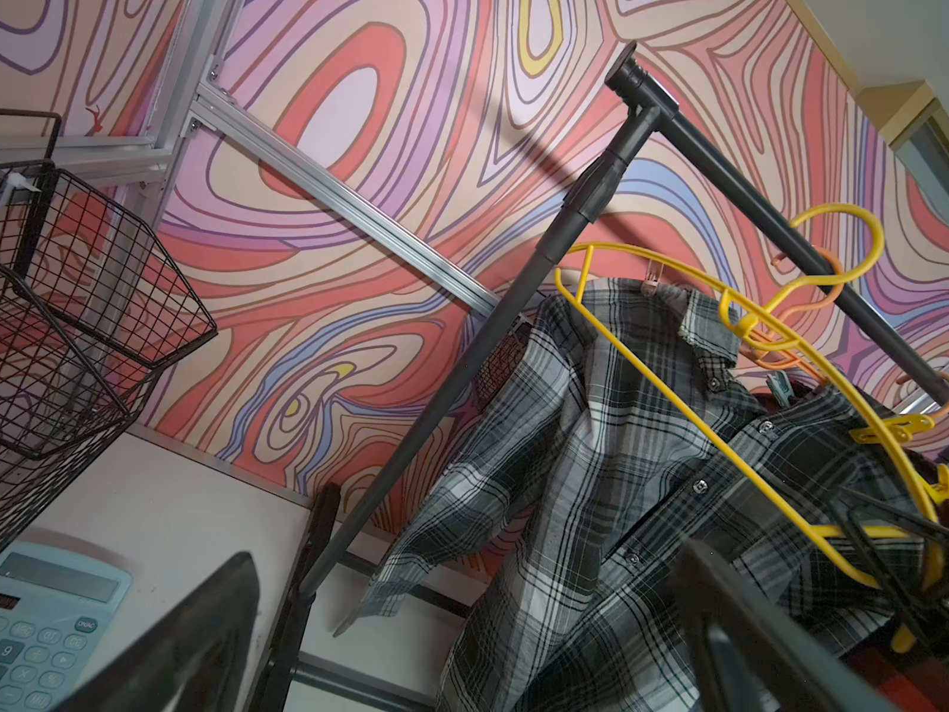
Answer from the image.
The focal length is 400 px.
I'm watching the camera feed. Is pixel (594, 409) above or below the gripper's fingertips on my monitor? above
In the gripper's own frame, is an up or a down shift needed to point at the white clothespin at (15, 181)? up
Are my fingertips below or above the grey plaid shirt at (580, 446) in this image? below
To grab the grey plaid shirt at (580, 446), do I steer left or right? right
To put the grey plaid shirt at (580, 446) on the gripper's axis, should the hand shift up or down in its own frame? down
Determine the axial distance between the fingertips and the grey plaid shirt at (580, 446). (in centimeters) roughly 26 centimeters
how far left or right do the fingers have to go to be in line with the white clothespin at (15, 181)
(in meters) left by 0.30 meters
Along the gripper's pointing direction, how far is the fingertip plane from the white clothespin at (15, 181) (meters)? roughly 0.23 meters
